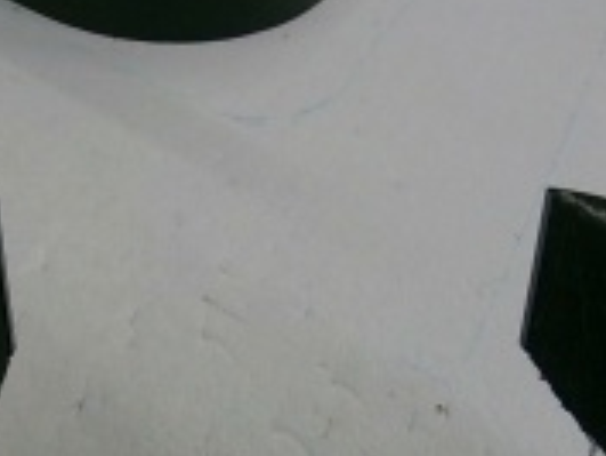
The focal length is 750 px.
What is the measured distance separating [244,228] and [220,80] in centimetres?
6.5

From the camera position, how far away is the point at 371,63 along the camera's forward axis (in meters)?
0.268

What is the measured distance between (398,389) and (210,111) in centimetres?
10.8

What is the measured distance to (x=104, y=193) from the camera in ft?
0.679

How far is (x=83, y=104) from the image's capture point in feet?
0.755

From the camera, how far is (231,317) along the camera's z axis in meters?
0.187

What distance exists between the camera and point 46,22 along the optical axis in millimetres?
254

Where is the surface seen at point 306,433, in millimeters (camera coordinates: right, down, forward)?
(0, 47, 170)

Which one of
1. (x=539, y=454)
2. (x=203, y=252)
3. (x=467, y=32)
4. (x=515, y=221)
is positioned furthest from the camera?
(x=467, y=32)

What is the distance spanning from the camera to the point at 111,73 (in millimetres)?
242

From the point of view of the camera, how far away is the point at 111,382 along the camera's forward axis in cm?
16.9

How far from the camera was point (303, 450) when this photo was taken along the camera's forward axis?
16.7 centimetres

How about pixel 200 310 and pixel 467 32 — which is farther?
pixel 467 32

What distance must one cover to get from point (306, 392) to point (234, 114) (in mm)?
99

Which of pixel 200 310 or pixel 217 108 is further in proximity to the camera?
pixel 217 108

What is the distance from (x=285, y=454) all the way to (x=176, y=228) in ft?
0.232

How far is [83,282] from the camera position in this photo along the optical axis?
0.186 meters

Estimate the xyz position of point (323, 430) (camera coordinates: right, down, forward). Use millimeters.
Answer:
(4, 47, 172)

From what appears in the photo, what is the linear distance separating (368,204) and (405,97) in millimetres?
54

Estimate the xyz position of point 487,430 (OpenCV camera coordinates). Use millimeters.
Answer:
(43, 48, 180)

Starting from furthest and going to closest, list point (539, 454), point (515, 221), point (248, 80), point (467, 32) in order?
1. point (467, 32)
2. point (248, 80)
3. point (515, 221)
4. point (539, 454)

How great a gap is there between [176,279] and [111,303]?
0.060 feet

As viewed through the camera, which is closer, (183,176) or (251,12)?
(183,176)
